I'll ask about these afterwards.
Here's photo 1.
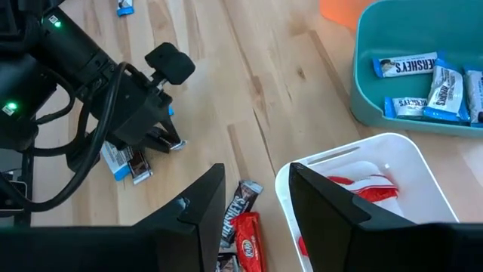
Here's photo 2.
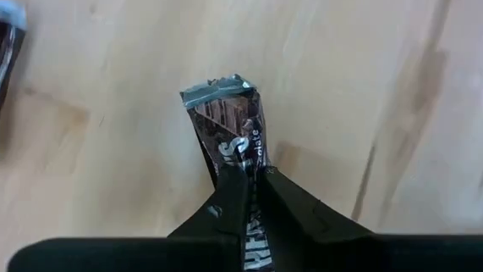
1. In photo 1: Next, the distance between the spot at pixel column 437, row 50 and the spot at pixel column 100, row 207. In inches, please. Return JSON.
{"answer_in": 20.1}
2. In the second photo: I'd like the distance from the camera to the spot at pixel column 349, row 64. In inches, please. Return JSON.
{"answer_in": 5.2}
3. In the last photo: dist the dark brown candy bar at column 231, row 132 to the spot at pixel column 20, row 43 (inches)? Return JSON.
{"answer_in": 4.1}
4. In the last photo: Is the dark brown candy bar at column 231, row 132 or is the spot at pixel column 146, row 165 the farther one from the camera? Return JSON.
{"answer": "spot at pixel column 146, row 165"}
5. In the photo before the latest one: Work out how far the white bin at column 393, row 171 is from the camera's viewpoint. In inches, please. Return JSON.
{"answer_in": 10.6}
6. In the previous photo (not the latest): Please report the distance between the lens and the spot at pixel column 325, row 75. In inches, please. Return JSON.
{"answer_in": 13.9}
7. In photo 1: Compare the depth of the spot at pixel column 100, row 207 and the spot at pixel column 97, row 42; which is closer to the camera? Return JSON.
{"answer": "spot at pixel column 100, row 207"}
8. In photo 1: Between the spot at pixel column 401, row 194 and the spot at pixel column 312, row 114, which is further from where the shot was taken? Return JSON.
{"answer": "spot at pixel column 312, row 114"}
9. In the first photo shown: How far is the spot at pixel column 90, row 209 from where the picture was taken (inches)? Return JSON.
{"answer_in": 13.7}
